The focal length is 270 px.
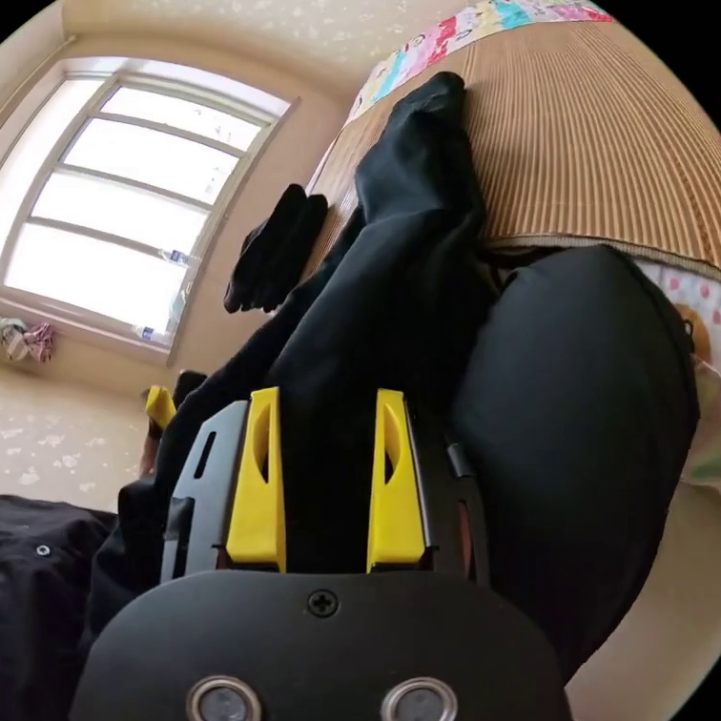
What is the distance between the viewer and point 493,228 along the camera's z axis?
0.833 feet

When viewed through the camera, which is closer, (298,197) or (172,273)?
(298,197)

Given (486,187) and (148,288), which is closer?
(486,187)

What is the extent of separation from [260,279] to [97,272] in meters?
1.46

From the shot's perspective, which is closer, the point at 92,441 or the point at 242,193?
the point at 92,441

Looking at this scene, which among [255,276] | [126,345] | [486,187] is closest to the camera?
[486,187]

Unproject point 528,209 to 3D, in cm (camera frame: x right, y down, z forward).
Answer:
(17.4, -15.6, 22.5)

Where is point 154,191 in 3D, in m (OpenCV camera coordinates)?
(-1.265, -1.174, 1.229)

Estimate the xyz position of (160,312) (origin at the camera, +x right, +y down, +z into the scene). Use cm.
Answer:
(-125.0, -35.1, 139.0)

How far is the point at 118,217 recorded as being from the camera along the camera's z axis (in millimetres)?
1142

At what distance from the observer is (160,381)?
4.371 ft

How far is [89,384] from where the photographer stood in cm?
105.7

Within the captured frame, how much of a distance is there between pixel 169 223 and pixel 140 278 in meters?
0.40

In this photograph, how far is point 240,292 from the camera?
0.72 meters

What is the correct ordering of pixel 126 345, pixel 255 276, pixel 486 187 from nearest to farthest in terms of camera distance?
1. pixel 486 187
2. pixel 255 276
3. pixel 126 345

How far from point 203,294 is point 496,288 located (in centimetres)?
156.7

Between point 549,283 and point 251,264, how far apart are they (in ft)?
2.40

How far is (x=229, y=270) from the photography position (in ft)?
4.67

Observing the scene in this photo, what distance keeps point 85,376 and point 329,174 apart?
1707 mm

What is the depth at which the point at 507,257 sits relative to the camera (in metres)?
0.24

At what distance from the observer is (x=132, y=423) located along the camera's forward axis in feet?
3.32

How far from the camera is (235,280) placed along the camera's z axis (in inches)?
27.32

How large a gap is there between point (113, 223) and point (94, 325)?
0.69 meters
